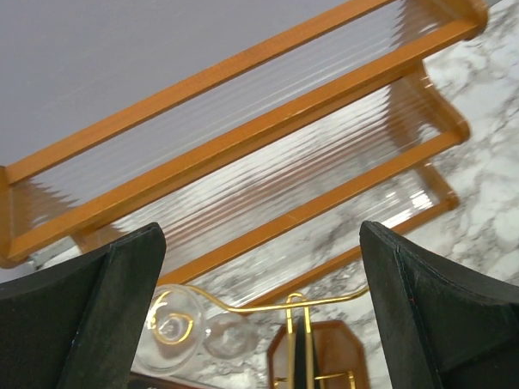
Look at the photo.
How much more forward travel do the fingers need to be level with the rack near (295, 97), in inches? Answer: About 7.7 in.
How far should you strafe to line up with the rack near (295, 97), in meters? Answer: That's 0.025 m right.
